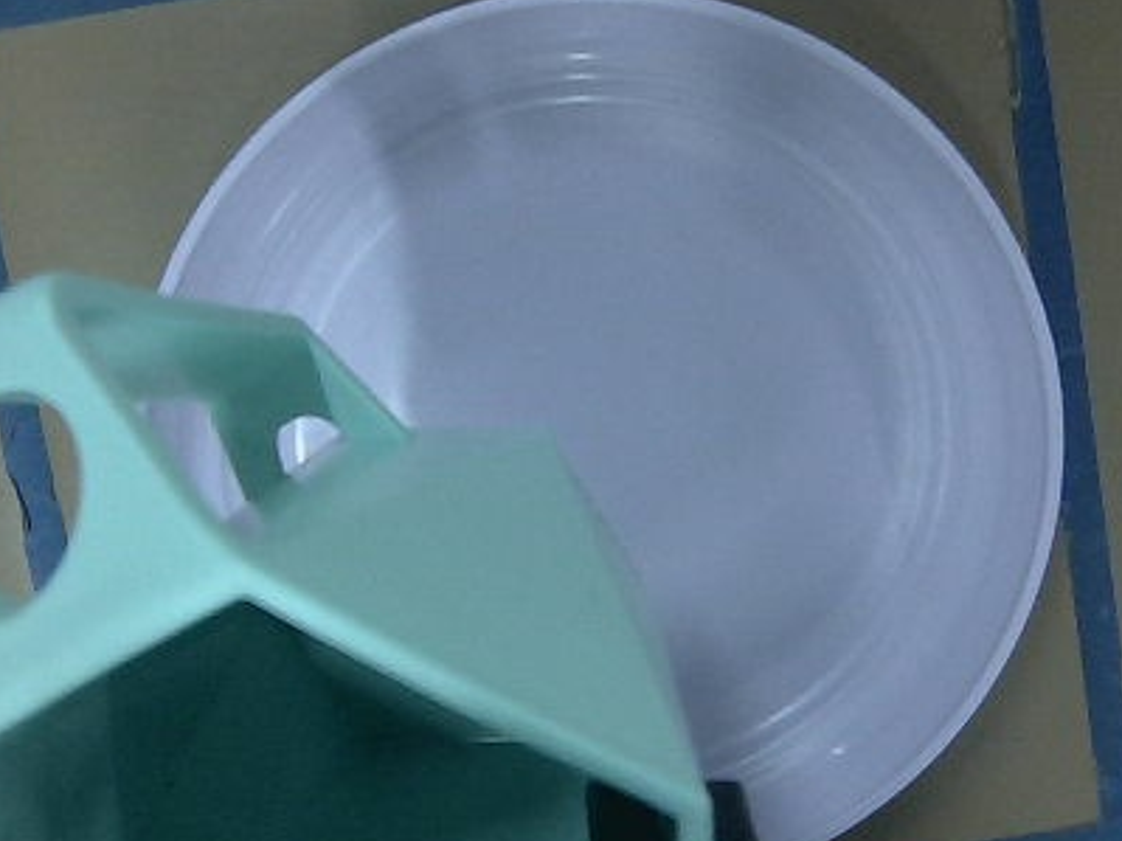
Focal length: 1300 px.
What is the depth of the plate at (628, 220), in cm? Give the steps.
Actual size ≈ 18.7 cm
Opposite edges: (376, 43), (1011, 645)
Size in pixels = sqrt((1011 - 376)^2 + (645 - 43)^2) = 875 px
Distance = focal length * actual size / size in pixels = 1300 * 18.7 / 875 = 27.8 cm
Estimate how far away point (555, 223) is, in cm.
29.5
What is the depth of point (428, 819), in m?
0.20
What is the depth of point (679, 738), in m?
0.13
